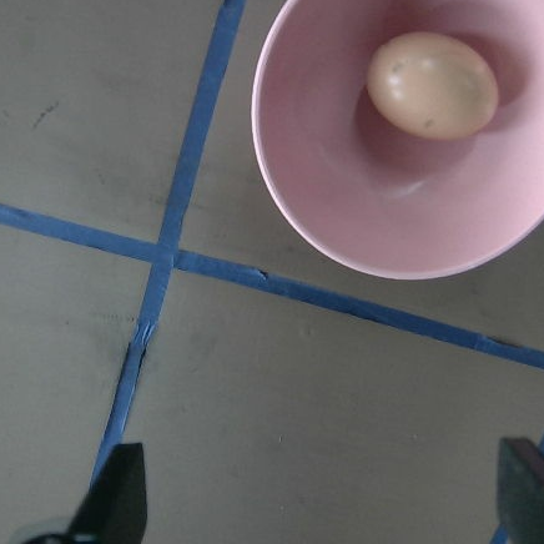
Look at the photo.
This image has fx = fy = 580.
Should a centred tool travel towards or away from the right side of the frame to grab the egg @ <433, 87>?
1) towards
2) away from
1
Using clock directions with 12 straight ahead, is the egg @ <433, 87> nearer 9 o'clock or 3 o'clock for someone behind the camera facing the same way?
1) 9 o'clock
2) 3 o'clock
2
